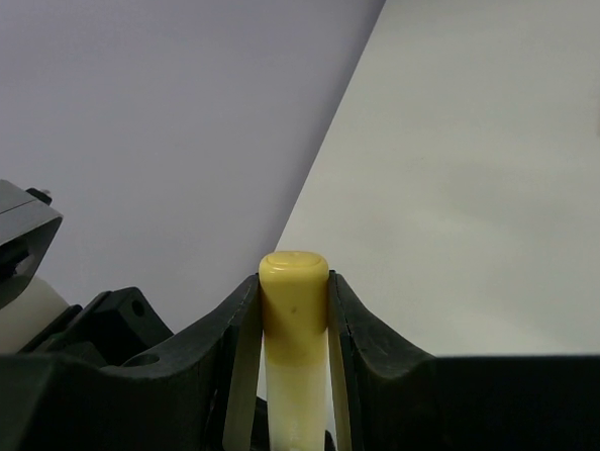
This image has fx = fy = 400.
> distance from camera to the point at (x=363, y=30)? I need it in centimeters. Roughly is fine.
60
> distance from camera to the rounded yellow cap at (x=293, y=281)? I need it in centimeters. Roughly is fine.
13
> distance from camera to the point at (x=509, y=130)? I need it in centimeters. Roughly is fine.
33
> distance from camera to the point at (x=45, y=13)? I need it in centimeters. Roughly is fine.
43
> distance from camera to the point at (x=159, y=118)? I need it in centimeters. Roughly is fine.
50
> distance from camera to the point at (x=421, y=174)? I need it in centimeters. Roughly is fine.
40
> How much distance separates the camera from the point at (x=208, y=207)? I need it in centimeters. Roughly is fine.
55
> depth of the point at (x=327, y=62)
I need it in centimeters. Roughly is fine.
59
